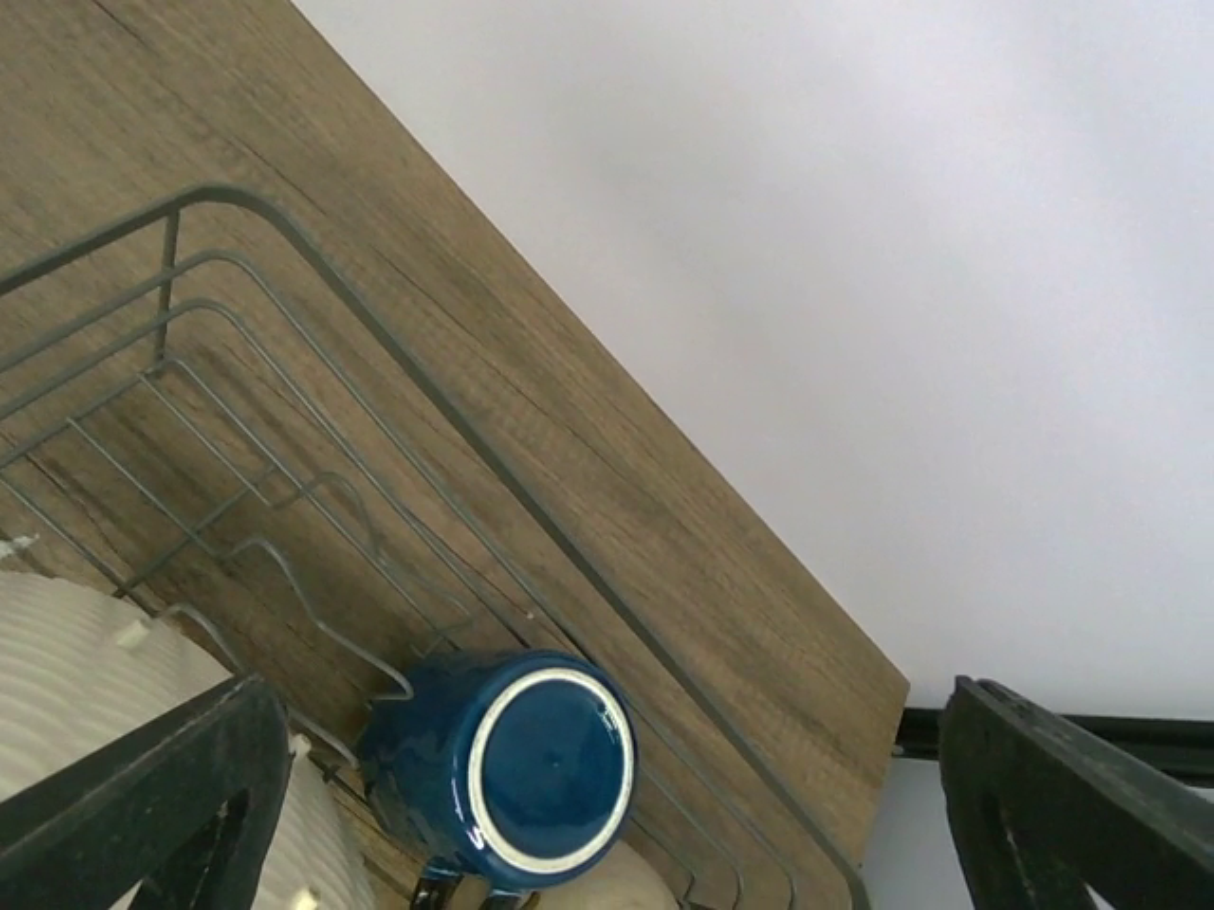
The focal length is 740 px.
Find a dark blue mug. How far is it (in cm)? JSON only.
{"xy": [499, 772], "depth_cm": 25.7}
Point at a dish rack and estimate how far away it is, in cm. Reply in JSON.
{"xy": [213, 459], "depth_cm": 32.2}
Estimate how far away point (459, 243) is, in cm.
42.7
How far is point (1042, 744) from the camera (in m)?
0.073
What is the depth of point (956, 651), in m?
0.519
